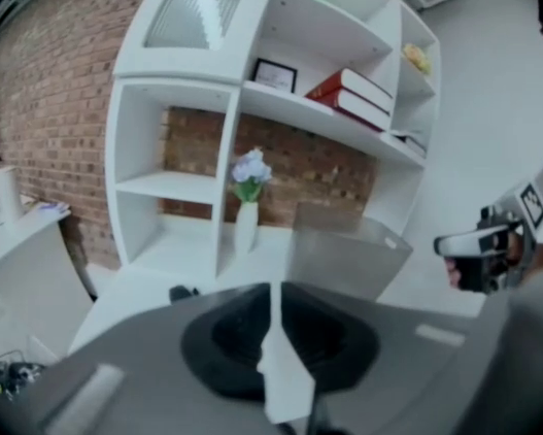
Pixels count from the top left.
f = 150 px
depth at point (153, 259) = 16.5 inches
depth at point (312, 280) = 16.0 inches
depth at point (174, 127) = 19.3 inches
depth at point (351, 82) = 9.9 inches
